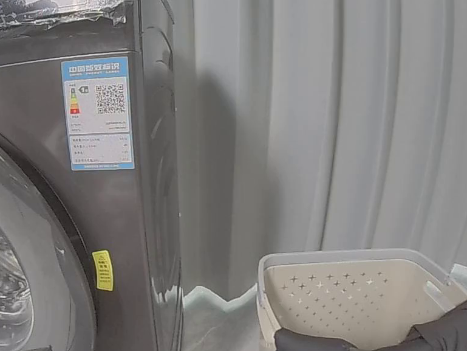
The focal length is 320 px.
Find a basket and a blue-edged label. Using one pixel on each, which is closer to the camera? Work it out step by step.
Basket: pixel (363, 298), depth: about 63.8 cm
Blue-edged label: pixel (96, 87), depth: about 28.4 cm
Compare the depths: 28.4 < 63.8
Closer: blue-edged label
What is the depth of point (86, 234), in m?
0.338
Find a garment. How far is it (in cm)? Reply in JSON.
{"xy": [460, 347], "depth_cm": 35.8}
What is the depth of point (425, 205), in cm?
88.0
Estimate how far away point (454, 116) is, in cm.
82.9
